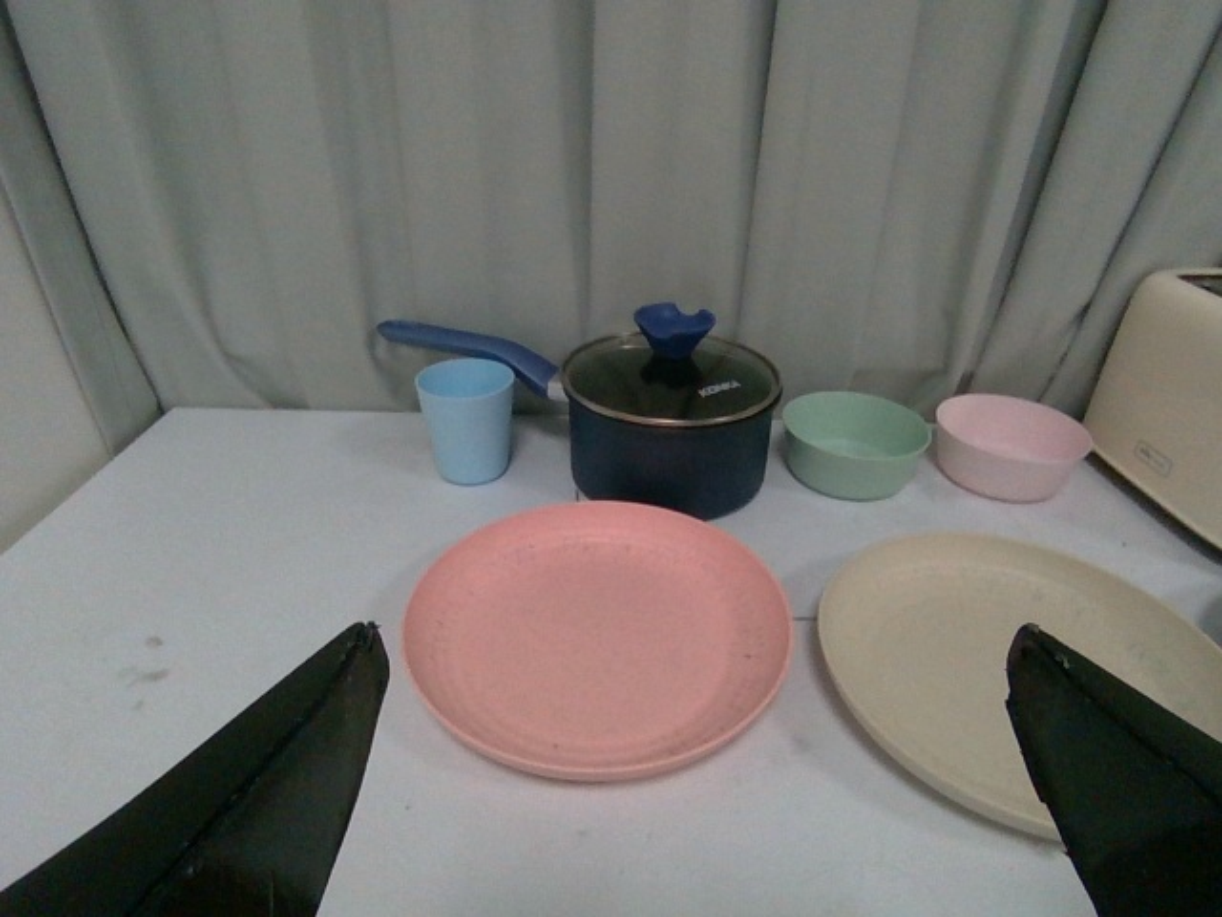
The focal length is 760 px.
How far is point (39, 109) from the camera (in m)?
0.56
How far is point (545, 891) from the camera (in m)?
0.34
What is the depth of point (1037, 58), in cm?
52.4
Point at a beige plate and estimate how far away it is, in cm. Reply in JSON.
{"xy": [936, 660], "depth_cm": 44.4}
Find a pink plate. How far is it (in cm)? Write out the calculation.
Location: (596, 637)
Opposite edges: (403, 641), (791, 641)
Apparent size = 791 - 403 = 388 px
True size ≈ 22.0 cm
Depth = focal length * true size / apparent size = 760 * 22.0 / 388 = 43.1 cm
